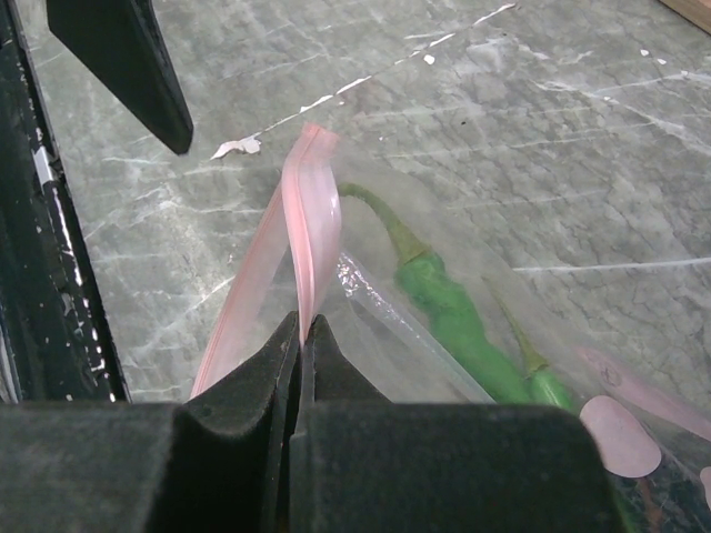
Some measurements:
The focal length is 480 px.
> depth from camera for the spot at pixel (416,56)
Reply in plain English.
In camera coordinates, the spot at pixel (416,56) has a depth of 0.307 metres.
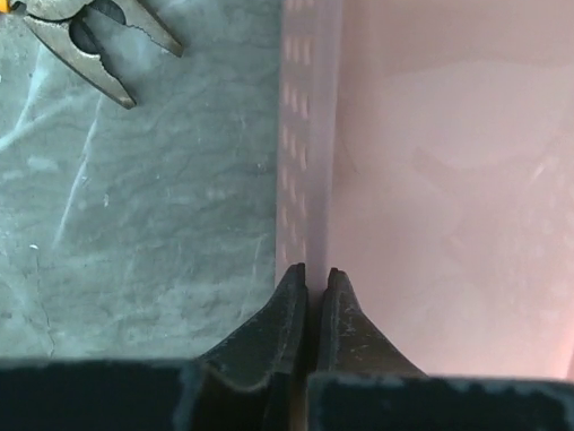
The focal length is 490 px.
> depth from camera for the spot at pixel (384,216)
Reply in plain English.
In camera coordinates, the spot at pixel (384,216) has a depth of 0.217 metres.
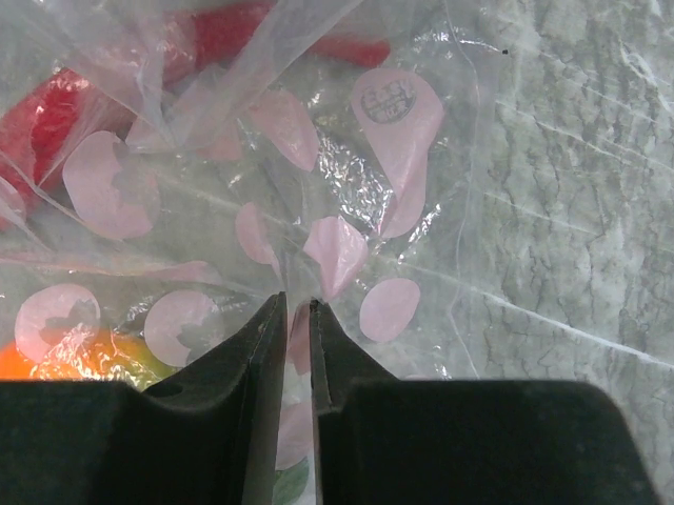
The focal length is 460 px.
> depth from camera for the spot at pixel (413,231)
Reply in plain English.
In camera coordinates, the spot at pixel (413,231) has a depth of 0.192 metres.
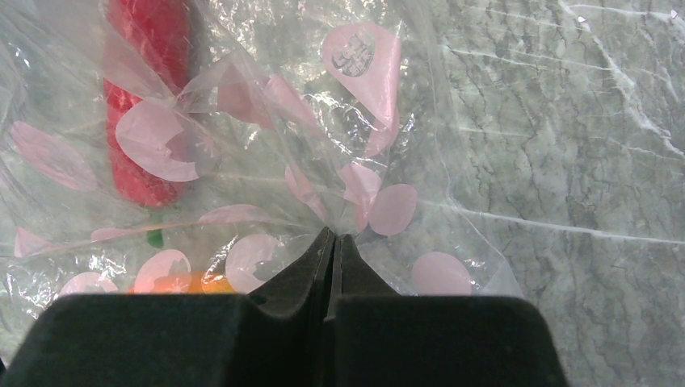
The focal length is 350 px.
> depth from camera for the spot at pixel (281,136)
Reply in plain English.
In camera coordinates, the spot at pixel (281,136) has a depth of 0.166 metres.
